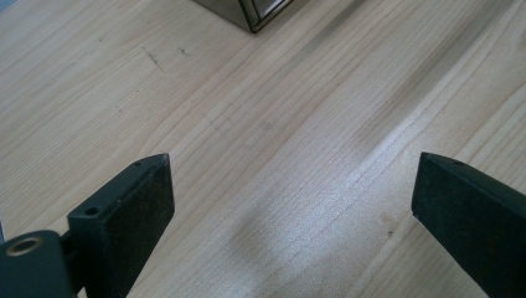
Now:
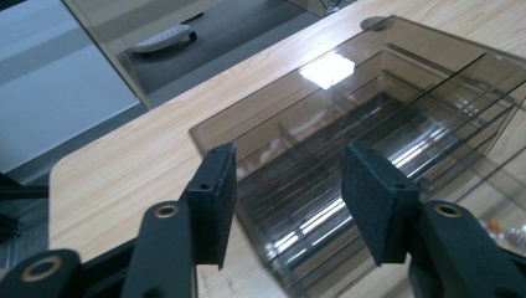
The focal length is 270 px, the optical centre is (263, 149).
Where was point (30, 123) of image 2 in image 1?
out of view
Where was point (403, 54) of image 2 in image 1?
out of view
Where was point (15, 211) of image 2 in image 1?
out of view
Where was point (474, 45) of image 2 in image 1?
out of view
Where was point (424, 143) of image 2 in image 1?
out of view
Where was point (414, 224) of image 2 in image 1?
on the gripper
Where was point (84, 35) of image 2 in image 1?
out of view
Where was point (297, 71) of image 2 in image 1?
out of view
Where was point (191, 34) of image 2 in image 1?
out of view
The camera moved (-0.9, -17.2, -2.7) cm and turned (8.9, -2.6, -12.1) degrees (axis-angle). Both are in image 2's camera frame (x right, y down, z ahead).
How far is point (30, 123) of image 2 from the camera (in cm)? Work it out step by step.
In image 1: out of view, so can't triangulate
Estimated depth ≈ 113.2 cm
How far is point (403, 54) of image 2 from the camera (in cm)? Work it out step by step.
In image 1: out of view, so can't triangulate
Estimated depth ≈ 27.3 cm
